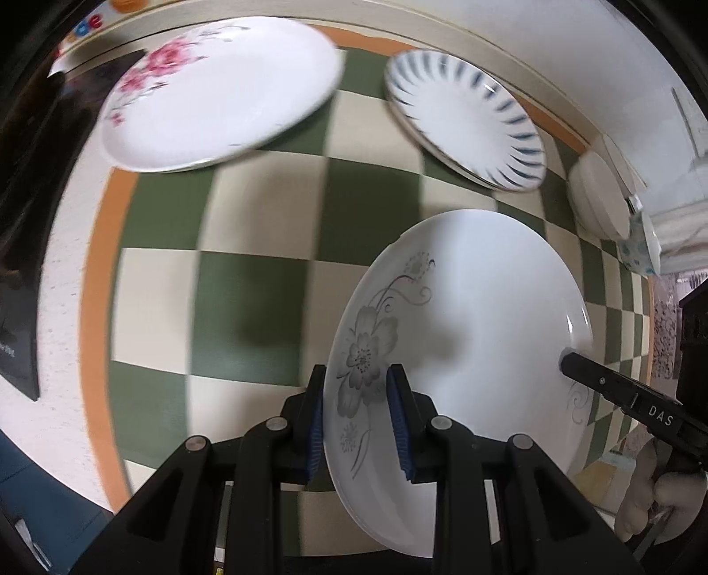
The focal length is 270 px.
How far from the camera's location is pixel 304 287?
0.608ft

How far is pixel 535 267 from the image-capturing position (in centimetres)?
17.1

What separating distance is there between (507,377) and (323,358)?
0.140 metres

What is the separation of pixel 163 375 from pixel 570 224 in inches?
18.21

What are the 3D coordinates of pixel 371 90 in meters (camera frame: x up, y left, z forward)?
(0.209, -0.014, 0.212)

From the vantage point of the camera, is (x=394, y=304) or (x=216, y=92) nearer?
(x=394, y=304)

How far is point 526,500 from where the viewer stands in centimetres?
4.2

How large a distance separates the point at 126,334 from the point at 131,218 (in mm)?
93

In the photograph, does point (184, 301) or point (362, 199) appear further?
point (362, 199)

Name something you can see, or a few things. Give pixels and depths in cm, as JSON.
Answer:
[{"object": "checkered counter", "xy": [265, 283], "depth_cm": 17.9}, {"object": "pink-flower plate", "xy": [217, 92], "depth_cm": 17.7}, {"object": "blue-striped plate", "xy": [465, 115], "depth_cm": 23.7}, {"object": "grey-flower plate", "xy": [468, 319], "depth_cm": 17.5}]

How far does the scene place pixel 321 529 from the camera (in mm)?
169

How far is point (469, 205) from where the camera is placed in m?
0.224

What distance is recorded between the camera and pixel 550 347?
0.591 ft

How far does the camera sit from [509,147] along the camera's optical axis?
244mm

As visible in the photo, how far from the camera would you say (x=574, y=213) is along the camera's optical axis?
27.0 centimetres

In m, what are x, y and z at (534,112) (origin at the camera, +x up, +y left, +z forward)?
(0.292, -0.275, 0.279)

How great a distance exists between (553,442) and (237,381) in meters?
0.253

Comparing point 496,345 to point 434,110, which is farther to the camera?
point 434,110
